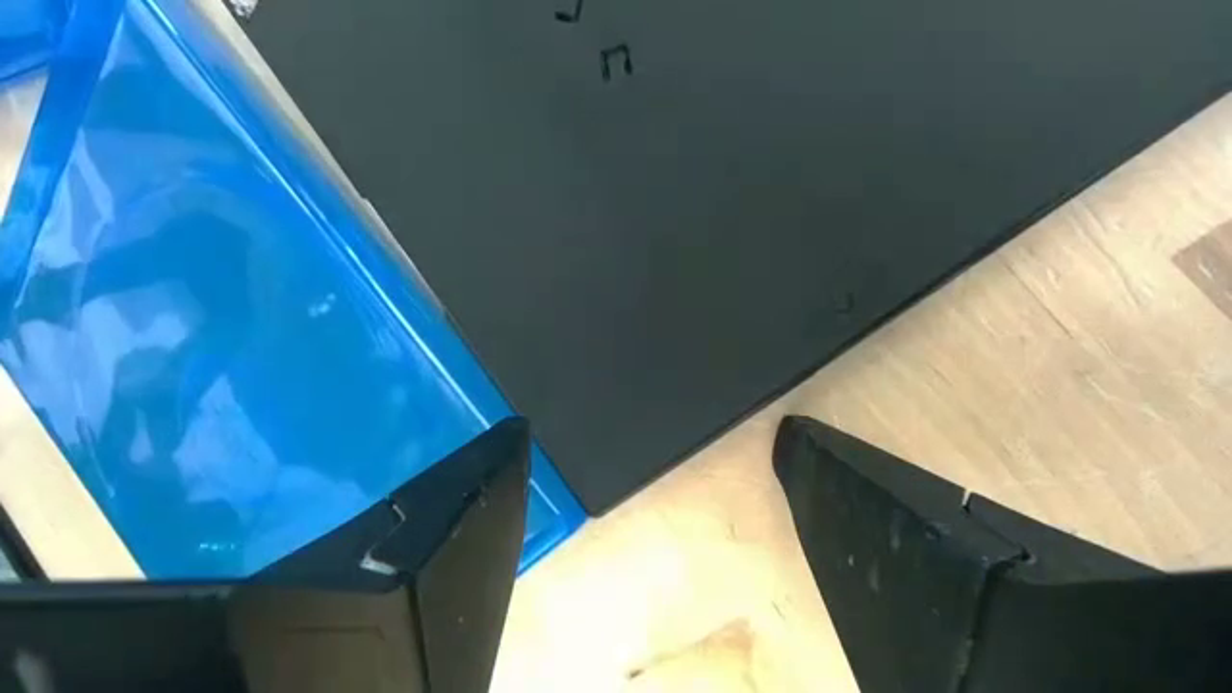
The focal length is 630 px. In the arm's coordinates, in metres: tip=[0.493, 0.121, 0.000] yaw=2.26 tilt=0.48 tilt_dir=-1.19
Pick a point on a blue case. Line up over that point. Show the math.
Blue case: at (251, 376)
Where the gripper would land: (678, 451)
Offset right in the picture ≈ -0.112 m
Offset up in the picture ≈ 0.001 m
Picture right, in the arm's axes = (cos(yaw), sin(yaw)) = (cos(2.26), sin(2.26)) = (-0.636, 0.772)
Picture up, in the arm's axes = (-sin(yaw), cos(yaw)) = (-0.772, -0.636)
Move = offset right × picture right + offset up × picture up = -0.112 × (-0.636, 0.772) + 0.001 × (-0.772, -0.636) = (0.070, -0.087) m
Goal = tip + move = (0.493, 0.121) + (0.070, -0.087) = (0.563, 0.034) m
Distance to move = √(0.070² + (-0.087)²) = 0.112 m
Already lined up (within 0.02 m)? 0.112 ≥ 0.02, so no
